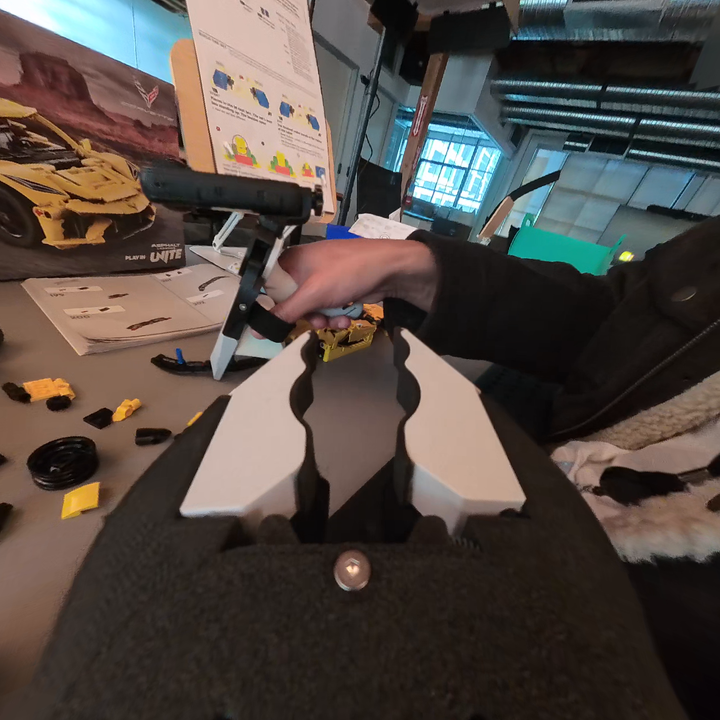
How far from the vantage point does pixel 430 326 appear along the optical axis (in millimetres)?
285

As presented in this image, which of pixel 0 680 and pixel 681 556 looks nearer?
pixel 0 680

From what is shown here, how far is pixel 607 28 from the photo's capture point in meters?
2.555

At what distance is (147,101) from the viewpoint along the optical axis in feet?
1.367

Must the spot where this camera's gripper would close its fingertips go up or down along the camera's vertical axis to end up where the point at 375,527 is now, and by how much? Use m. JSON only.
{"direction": "down", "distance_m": 0.121}

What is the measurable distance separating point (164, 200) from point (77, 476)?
0.193 metres

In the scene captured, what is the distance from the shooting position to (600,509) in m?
0.219

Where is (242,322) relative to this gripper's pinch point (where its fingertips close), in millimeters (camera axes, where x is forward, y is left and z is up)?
(103, 99, 17)

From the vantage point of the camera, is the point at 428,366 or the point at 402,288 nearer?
the point at 428,366

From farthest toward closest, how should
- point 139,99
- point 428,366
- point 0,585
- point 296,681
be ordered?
point 139,99
point 0,585
point 428,366
point 296,681

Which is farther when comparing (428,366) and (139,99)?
(139,99)

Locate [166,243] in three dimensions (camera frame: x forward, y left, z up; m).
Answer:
(0.509, 0.326, 0.196)

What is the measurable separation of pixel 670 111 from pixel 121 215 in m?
6.441

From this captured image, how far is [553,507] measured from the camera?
0.206 ft

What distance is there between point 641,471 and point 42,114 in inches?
26.85

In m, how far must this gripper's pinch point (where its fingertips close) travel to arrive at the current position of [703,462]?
0.254

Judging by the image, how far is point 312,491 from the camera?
7.8cm

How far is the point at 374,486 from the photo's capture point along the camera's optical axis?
0.752ft

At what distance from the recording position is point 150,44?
2.871 metres

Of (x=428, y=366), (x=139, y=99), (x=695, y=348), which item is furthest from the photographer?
(x=139, y=99)

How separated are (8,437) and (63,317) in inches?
6.80

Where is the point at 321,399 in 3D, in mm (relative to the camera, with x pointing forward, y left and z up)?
(325, 41, -43)

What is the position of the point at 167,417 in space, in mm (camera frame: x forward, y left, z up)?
(250, 160, -48)

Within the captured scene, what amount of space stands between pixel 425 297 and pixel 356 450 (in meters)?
0.156

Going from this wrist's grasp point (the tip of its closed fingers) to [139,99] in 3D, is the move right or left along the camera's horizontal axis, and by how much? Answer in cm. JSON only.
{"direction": "left", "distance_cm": 29.9}

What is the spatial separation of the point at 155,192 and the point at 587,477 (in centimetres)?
39.7

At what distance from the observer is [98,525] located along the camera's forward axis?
17.2 centimetres
